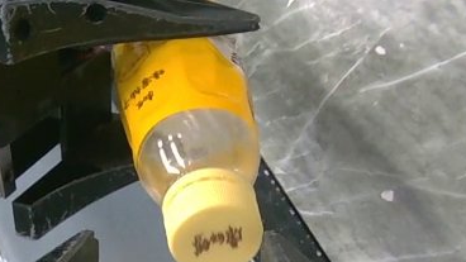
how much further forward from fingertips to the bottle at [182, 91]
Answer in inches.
2.5 in.
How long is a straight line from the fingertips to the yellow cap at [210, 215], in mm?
12 mm.
